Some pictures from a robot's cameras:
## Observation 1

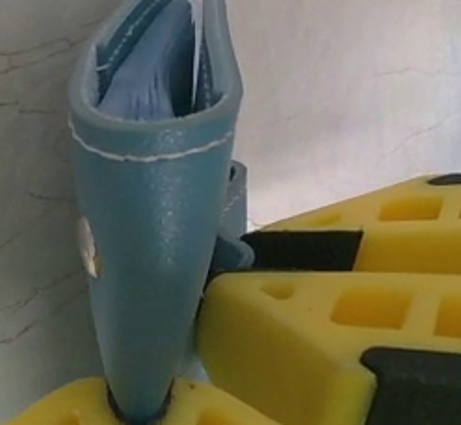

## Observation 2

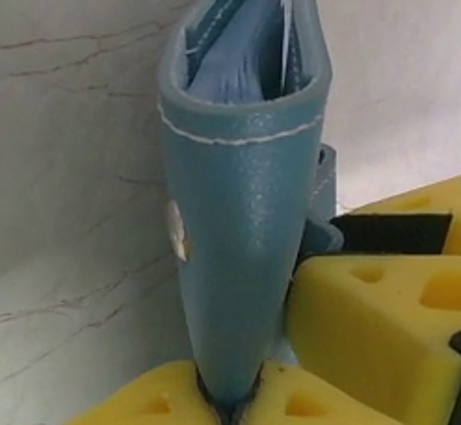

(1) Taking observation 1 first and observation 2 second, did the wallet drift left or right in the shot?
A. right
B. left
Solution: A
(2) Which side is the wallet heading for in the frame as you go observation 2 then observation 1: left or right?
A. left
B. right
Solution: A
